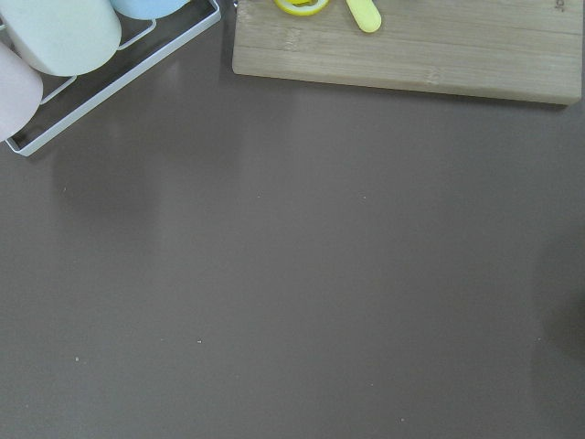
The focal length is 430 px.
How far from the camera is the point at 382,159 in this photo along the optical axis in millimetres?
403

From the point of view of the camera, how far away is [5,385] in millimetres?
376

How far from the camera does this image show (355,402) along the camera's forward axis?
0.39m

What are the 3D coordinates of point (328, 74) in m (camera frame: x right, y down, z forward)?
(0.033, -0.136, 0.393)

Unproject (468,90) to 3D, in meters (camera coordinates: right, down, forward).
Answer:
(0.165, -0.124, 0.399)

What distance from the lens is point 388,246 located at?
0.40 metres

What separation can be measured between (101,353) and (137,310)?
49 millimetres

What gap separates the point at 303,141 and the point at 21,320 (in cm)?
30.3

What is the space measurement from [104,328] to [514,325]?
14.80 inches

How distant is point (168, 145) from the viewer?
0.40 meters

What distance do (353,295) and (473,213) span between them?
13.9 centimetres

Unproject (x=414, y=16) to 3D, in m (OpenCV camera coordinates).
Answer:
(0.114, -0.193, 0.399)

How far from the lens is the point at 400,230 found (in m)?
0.40

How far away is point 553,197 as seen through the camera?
1.333 ft

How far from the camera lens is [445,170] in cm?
40.4

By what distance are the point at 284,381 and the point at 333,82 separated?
0.919 ft

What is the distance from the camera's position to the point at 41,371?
0.38 meters

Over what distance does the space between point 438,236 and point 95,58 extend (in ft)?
1.07
